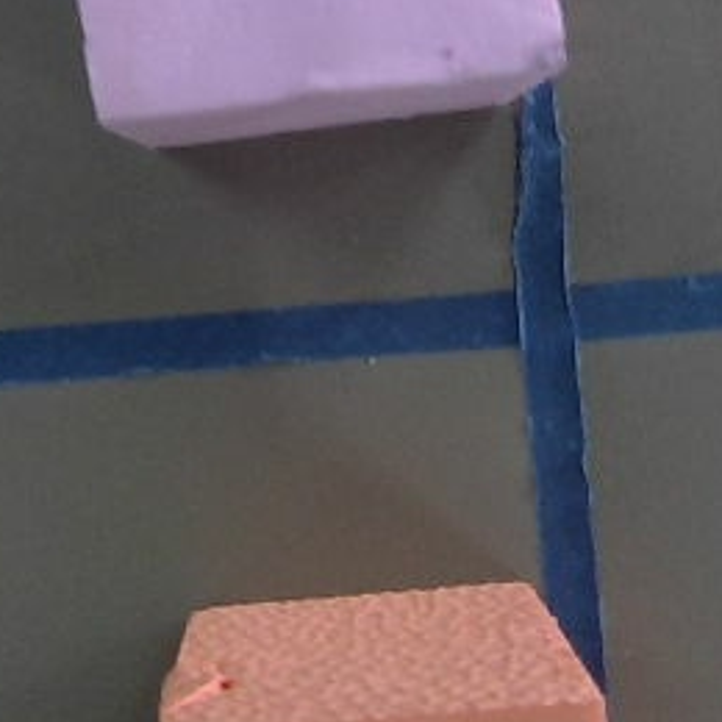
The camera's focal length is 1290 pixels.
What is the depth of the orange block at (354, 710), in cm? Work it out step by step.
Actual span ≈ 5.7 cm
Opposite edges: (162, 710), (603, 710)
Span in pixels = 603 - 162 = 441 px
Depth = focal length * actual span / span in pixels = 1290 * 5.7 / 441 = 16.7 cm
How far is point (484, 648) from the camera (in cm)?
18.5
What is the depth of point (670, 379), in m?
0.22
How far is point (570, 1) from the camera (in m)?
0.22
